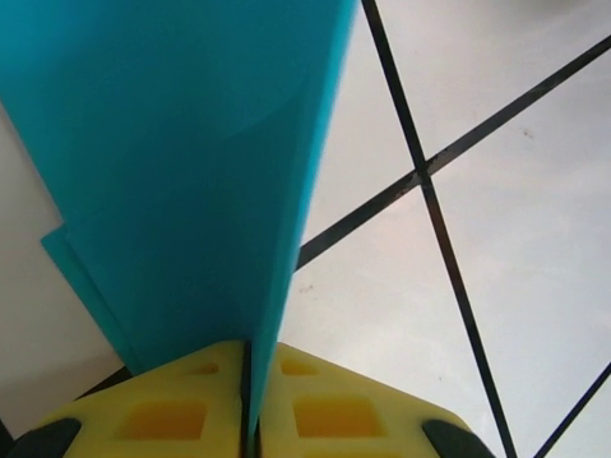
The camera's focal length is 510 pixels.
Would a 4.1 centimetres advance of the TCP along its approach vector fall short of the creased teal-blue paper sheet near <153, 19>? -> No.
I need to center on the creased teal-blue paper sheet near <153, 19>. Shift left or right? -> left
